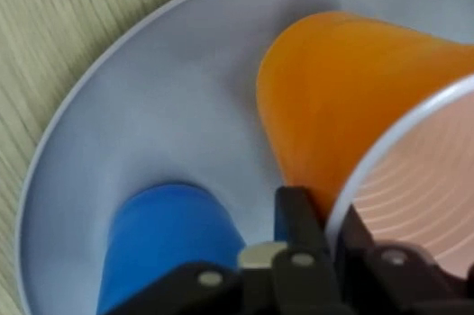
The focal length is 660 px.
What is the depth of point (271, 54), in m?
0.243
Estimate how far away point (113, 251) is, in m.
0.266
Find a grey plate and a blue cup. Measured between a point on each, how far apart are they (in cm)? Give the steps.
Grey plate: pixel (156, 117), depth ≈ 27.7 cm
Blue cup: pixel (172, 225), depth ≈ 25.6 cm
Gap in the image plane ≈ 4.4 cm
Depth gap = 27.7 - 25.6 = 2.1 cm
Distance = sqrt(gap in the image plane^2 + depth gap^2) = sqrt(4.4^2 + 2.1^2) = 4.9 cm
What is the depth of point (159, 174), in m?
0.290
